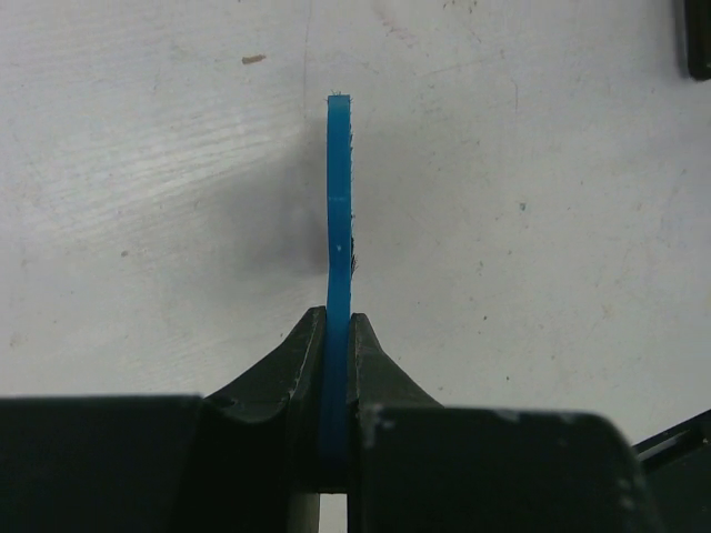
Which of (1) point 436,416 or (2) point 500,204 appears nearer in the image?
(1) point 436,416

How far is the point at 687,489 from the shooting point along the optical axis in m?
0.376

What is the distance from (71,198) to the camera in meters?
0.221

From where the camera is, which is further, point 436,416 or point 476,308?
point 476,308

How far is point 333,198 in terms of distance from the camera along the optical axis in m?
0.139

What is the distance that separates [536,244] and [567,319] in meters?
0.063

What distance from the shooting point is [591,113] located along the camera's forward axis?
28.2 centimetres

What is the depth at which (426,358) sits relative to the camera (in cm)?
28.9

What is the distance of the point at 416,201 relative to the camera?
265 mm

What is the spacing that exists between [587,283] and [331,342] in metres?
0.263

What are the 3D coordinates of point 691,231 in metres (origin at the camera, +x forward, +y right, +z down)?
(0.321, 0.252, -0.030)

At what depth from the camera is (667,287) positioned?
326 mm

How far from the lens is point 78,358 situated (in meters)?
0.237

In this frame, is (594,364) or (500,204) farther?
(594,364)

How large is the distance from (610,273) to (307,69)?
24.9 centimetres

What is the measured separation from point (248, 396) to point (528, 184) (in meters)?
0.256

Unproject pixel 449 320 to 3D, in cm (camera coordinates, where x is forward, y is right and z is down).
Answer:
(28.7, 6.3, 3.2)
